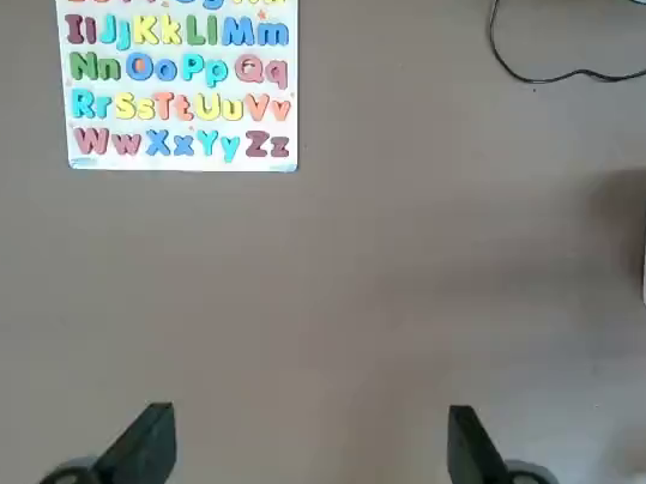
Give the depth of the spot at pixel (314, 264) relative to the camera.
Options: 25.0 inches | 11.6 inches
25.0 inches
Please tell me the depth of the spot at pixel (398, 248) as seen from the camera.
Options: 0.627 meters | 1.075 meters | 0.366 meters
0.627 meters
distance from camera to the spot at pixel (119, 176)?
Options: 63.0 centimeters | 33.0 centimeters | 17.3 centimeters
63.0 centimeters
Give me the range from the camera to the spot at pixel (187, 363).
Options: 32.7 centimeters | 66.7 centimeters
66.7 centimeters
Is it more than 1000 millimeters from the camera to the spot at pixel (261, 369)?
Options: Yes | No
No
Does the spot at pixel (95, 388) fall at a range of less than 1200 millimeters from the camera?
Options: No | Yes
Yes
